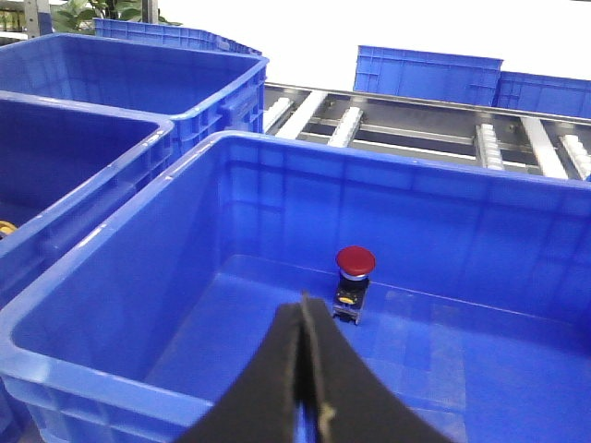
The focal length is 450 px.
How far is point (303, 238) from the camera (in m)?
0.489
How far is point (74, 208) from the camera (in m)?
0.319
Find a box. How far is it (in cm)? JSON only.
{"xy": [139, 277], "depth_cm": 34.4}
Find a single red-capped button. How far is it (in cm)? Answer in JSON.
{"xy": [355, 262], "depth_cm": 41.8}
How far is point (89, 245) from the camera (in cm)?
29.1
